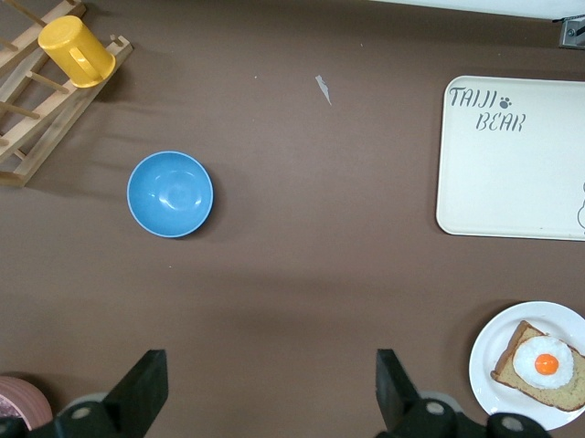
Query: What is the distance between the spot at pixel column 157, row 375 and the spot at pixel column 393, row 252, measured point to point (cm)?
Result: That's roughly 51.4 centimeters.
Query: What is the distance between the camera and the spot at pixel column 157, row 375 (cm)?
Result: Estimated at 14.1 centimeters.
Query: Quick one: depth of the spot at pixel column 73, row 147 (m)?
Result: It's roughly 0.596 meters from the lens.
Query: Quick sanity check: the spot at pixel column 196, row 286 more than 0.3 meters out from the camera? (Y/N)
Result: Y
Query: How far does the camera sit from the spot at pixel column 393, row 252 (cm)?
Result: 60.5 centimeters from the camera.
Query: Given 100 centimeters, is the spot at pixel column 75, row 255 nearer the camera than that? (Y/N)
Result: Y
